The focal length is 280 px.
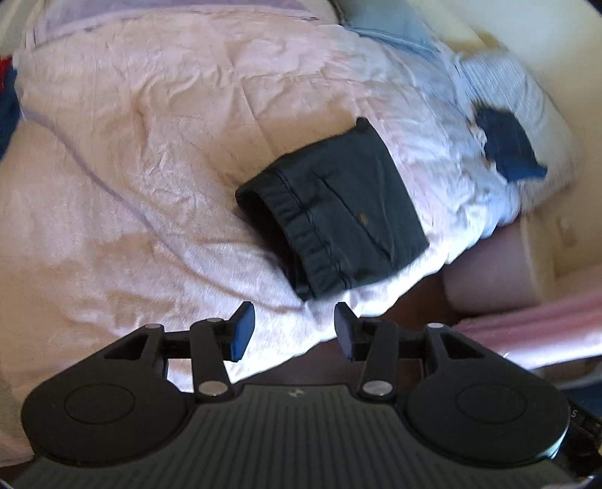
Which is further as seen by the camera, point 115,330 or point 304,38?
point 304,38

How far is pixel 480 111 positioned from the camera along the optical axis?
0.886 m

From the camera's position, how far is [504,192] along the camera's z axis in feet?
2.587

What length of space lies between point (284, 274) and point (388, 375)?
299mm

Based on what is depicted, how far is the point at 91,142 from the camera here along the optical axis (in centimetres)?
30.0

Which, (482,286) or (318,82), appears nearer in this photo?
(318,82)

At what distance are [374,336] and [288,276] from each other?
0.276 m

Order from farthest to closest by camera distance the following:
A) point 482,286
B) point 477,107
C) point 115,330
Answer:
point 482,286 → point 477,107 → point 115,330

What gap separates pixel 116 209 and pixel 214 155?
0.524 ft

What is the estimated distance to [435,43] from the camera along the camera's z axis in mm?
854

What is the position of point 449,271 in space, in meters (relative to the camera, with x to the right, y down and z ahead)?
(0.814, 0.159, 1.337)

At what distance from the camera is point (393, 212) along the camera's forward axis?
17.40 inches

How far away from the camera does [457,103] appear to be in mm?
880

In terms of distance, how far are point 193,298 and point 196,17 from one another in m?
0.604

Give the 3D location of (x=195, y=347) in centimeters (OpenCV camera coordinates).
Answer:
(-3.3, 3.4, 8.1)

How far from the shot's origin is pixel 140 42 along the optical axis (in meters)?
0.379

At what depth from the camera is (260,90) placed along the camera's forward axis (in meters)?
0.481

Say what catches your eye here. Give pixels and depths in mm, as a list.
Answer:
- folded navy garment [507,150]: 821 mm
- pink bedspread [131,169]: 313 mm
